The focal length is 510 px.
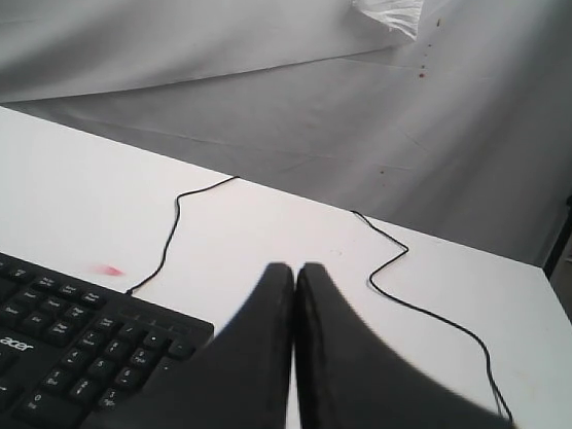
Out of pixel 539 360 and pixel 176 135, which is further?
pixel 176 135

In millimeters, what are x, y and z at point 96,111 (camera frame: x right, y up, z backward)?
(-469, 255, -1249)

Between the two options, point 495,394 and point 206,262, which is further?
point 206,262

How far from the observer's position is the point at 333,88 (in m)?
1.142

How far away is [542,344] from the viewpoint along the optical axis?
525mm

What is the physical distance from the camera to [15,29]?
1110mm

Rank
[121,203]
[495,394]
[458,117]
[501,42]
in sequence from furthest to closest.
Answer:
[458,117] → [501,42] → [121,203] → [495,394]

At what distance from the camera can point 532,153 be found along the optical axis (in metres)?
1.130

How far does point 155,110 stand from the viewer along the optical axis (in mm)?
1226

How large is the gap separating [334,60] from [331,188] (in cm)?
31.2

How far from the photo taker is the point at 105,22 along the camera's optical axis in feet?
3.622

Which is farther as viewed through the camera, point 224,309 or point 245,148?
point 245,148

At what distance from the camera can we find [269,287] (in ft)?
0.335

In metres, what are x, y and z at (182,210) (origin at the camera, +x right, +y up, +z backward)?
(-0.122, 0.005, -0.599)

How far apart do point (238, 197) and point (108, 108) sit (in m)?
0.728

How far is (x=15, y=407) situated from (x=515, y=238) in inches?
45.56

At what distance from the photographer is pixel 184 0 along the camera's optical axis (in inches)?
42.28

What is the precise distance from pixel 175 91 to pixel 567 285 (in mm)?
1781

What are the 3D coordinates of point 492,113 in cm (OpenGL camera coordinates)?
(45.5, 22.3, -111.1)

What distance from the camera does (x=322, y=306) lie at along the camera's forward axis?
3.70 inches

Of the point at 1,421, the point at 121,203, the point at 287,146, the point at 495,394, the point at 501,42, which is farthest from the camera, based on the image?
the point at 287,146

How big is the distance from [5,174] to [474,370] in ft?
1.748

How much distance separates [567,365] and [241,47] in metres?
0.885
